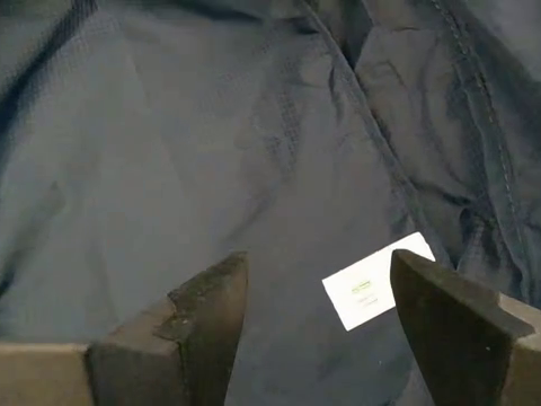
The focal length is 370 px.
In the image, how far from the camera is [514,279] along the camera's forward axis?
22.6 cm

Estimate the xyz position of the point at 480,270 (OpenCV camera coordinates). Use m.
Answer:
(0.136, 0.043, 0.228)

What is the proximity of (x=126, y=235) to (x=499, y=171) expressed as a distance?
24.5 centimetres

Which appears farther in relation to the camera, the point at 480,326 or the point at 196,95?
the point at 196,95

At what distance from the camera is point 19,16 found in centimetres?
24.6

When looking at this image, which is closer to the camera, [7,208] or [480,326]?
[480,326]

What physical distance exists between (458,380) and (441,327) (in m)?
0.010

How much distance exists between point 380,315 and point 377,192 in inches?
3.08

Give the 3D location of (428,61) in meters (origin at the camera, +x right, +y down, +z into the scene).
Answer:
(0.115, -0.103, 0.259)

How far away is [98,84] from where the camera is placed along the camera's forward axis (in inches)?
9.57

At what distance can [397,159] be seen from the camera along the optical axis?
0.798 ft

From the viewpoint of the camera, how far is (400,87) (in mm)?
254

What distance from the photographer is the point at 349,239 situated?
230 mm

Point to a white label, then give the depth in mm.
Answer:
(378, 296), 224 mm

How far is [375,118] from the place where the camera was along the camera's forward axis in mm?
247

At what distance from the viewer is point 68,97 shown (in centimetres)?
24.0

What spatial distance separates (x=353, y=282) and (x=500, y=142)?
5.48 inches

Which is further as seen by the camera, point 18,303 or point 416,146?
point 416,146
